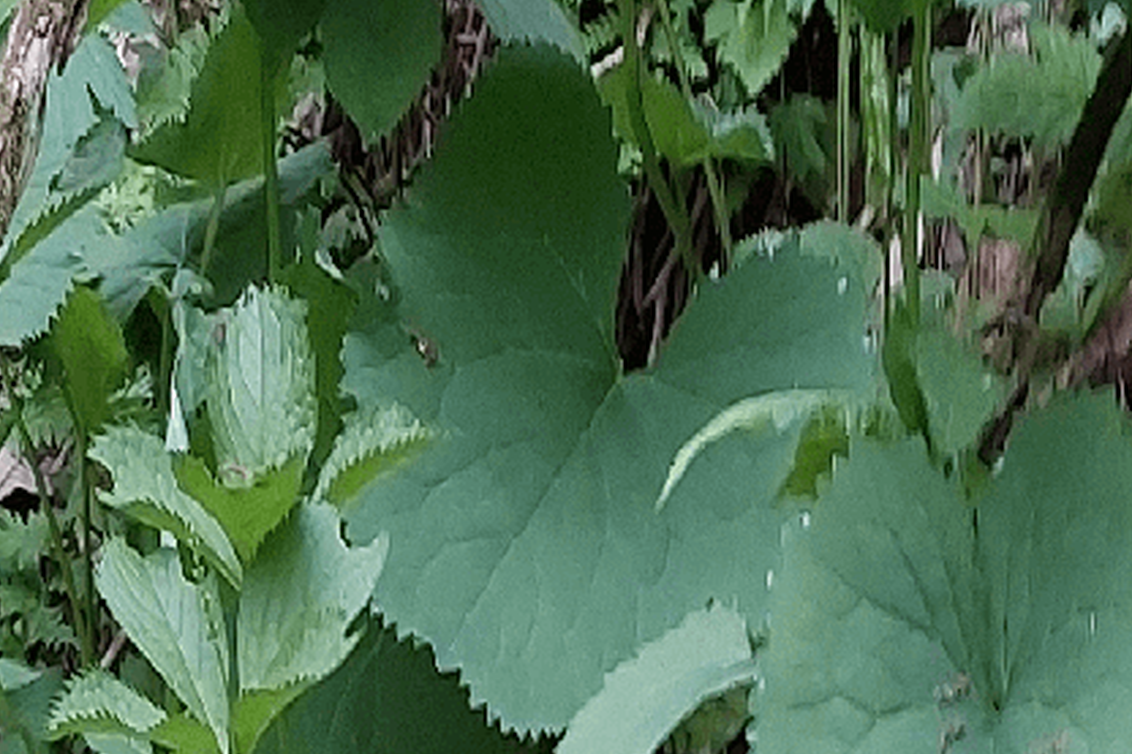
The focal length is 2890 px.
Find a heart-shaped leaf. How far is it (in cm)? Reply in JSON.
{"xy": [567, 406], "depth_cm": 76.5}
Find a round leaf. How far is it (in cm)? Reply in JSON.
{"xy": [961, 695], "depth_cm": 63.9}
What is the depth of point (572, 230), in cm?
78.3
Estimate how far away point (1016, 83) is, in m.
0.765
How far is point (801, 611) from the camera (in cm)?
63.3
